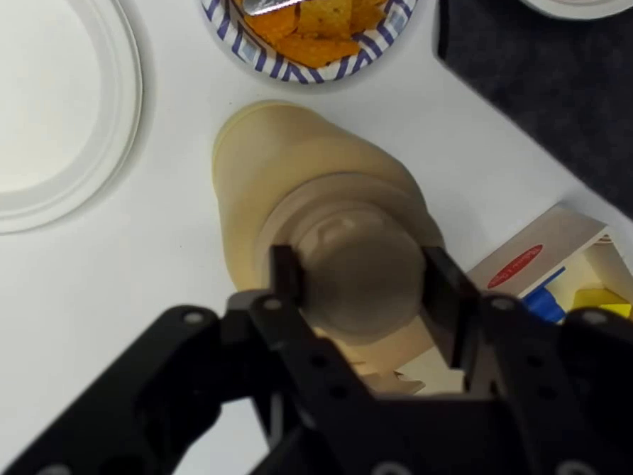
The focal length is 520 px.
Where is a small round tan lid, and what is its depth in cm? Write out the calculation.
Location: (360, 255)
Endpoints: (353, 203), (370, 342)
Size in the image = sqrt((370 - 353)^2 + (342 - 203)^2) = 140 px
Physical size ≈ 4.3 cm
Depth = focal length * physical size / size in the image = 520 * 4.3 / 140 = 16.0 cm
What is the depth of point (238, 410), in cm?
48.0
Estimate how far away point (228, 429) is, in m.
0.485
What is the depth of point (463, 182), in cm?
43.3
